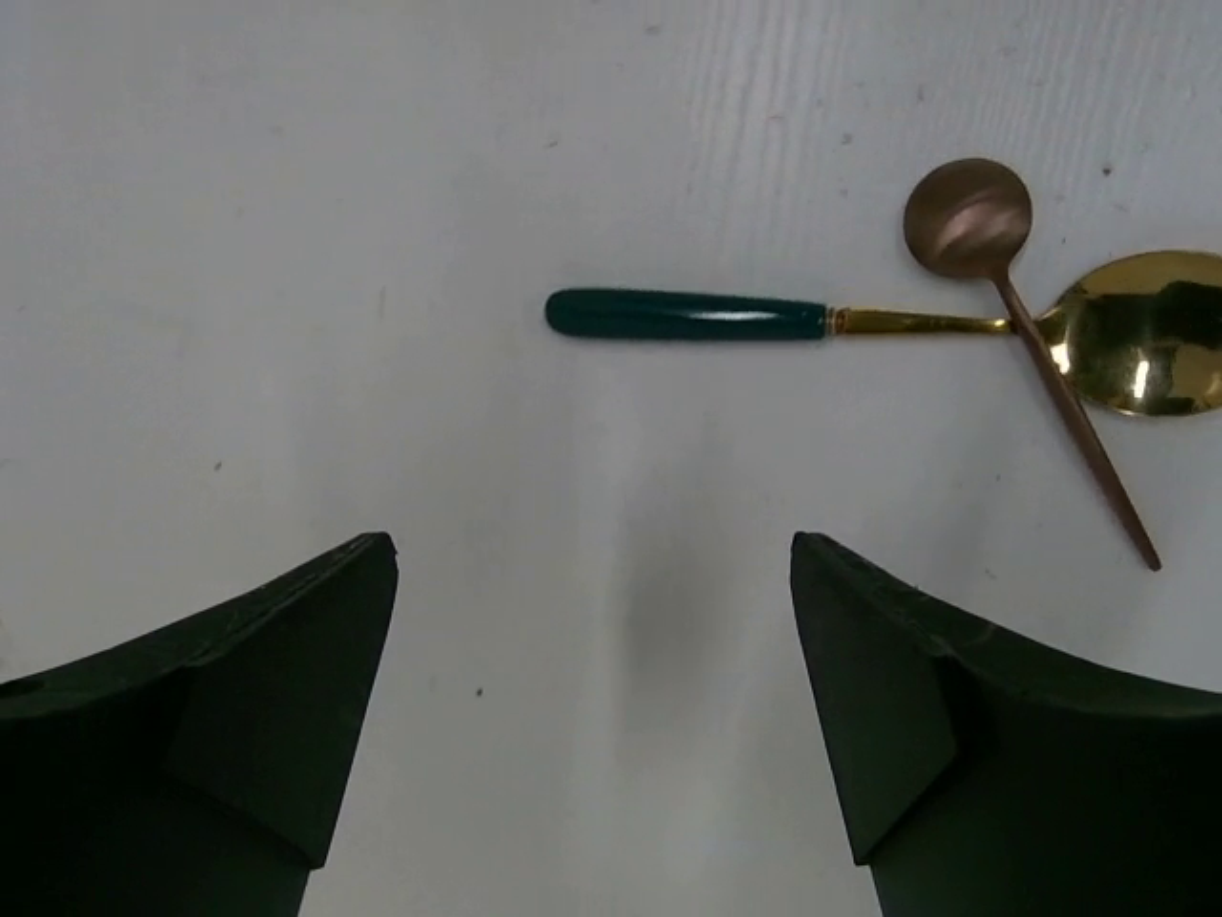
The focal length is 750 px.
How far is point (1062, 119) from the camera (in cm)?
18.1
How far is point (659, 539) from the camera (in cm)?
25.0
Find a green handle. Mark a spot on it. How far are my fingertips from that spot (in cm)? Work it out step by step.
Where the fingertips would meet: pixel (587, 550), depth ≈ 14.9 cm
Green handle: pixel (579, 314), depth ≈ 22.9 cm
Forward = object depth − fingertip depth = 22.9 − 14.9 = 8.0 cm
Right of the fingertips ≈ -0.6 cm
Down from the fingertips ≈ -6.4 cm
Total distance = √(forward² + right² + down²) = √(8.0² + (-0.6)² + (-6.4)²) = 10.3 cm
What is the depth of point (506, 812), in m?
0.308
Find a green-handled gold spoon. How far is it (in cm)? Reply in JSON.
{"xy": [1131, 335], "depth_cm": 18.5}
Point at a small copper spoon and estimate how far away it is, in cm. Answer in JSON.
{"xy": [969, 209], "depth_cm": 18.8}
